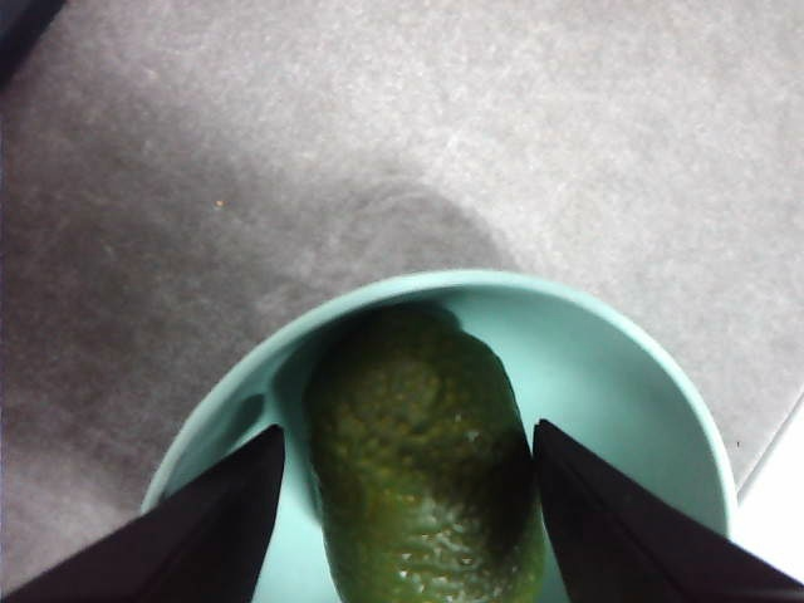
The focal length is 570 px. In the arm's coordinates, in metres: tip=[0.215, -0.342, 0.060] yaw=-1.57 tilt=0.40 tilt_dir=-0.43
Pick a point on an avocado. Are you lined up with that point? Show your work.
Avocado: pixel (421, 464)
Going straight down, the gripper lands at: (416, 439)
Gap right in the picture: about -0.003 m
Gap up in the picture: about 0.001 m
Picture right, in the arm's axes = (cos(yaw), sin(yaw)) = (cos(-1.57), sin(-1.57)) = (0.001, -1.000)
Picture up, in the arm's axes = (-sin(yaw), cos(yaw)) = (1.000, 0.001)
Move = gap right * picture right + gap up * picture up = -0.003 * (0.001, -1.000) + 0.001 * (1.000, 0.001) = (0.001, 0.003) m
Target = tip + move = (0.215, -0.342) + (0.001, 0.003) = (0.216, -0.339) m
Distance to move = sqrt(0.001^2 + 0.003^2) = 0.003 m
Lined up (within 0.02 m)? 0.003 < 0.02, so yes
